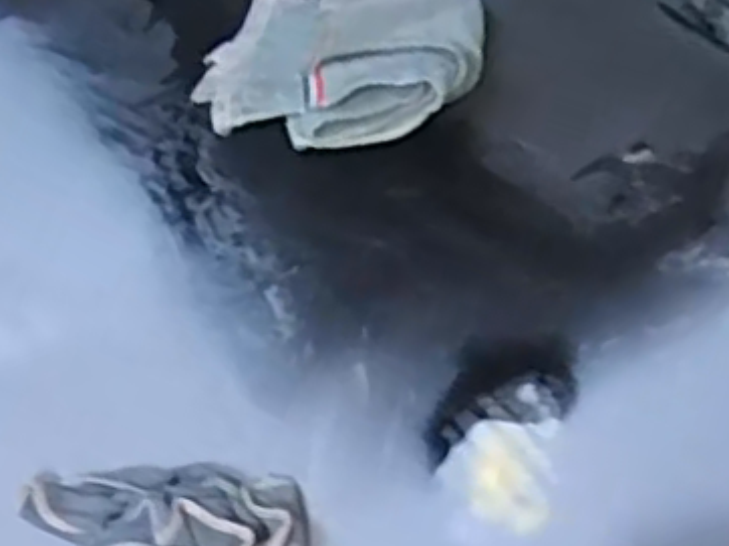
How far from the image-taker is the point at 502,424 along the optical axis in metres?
0.740

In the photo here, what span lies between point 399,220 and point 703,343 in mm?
247

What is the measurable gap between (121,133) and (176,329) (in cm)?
22.2

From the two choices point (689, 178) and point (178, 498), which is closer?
point (178, 498)

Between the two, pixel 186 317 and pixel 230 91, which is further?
pixel 230 91

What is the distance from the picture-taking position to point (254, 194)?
35.89 inches

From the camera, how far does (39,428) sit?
0.839 metres

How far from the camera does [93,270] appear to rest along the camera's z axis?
0.903m

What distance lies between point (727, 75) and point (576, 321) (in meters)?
0.287

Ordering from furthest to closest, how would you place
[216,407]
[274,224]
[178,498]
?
[274,224], [216,407], [178,498]

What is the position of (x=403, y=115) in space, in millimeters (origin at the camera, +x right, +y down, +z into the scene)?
(32, -125, 907)

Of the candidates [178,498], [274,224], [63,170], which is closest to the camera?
[178,498]

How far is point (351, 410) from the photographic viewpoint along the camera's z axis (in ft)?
2.509

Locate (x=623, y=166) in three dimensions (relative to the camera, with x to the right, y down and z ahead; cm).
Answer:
(20.2, -8.3, 87.1)

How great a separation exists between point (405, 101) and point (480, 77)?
0.080 meters

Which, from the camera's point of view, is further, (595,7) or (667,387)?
(595,7)

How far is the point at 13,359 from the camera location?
878 millimetres

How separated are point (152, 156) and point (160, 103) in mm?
69

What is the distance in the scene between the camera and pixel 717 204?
0.830 metres

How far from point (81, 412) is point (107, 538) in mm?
170

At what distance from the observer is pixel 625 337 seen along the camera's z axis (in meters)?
0.765

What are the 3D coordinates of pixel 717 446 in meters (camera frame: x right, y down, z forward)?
(0.237, 0.116, 0.738)

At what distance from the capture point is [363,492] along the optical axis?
0.721 metres
